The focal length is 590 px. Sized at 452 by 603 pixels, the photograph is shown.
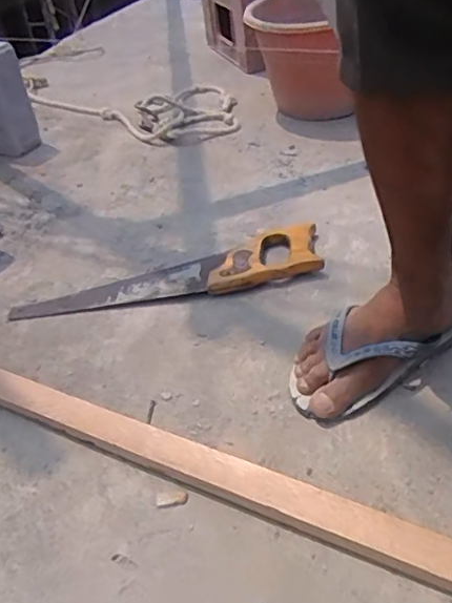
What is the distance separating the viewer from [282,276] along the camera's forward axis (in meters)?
0.759

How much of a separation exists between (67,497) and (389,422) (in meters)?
0.315

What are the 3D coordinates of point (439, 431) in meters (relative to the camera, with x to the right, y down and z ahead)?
(0.205, 0.124, 0.571)

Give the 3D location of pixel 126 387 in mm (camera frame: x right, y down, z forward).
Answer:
(-110, 94, 664)

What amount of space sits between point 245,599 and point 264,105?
1008mm

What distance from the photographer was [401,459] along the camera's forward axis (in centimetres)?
54.8

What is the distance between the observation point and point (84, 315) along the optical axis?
2.477 ft

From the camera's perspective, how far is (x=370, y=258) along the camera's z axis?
2.544 feet

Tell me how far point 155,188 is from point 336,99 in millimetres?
418

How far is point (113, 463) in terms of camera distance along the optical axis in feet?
1.934

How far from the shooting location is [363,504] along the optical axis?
0.519 meters

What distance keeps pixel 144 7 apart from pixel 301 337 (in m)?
1.816

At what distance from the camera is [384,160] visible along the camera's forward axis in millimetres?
521

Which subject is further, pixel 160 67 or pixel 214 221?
pixel 160 67

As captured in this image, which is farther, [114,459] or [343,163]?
[343,163]

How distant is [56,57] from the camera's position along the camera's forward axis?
5.473 ft

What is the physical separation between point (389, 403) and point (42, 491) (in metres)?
0.348

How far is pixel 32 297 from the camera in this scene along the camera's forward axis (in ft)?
2.618

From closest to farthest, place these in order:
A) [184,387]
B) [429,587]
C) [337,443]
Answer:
[429,587] < [337,443] < [184,387]

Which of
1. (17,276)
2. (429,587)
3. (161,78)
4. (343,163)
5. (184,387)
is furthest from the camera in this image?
(161,78)

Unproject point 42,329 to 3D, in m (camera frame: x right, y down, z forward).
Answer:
(-0.229, 0.034, 0.747)

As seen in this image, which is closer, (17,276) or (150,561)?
(150,561)

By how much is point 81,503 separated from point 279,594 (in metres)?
0.199
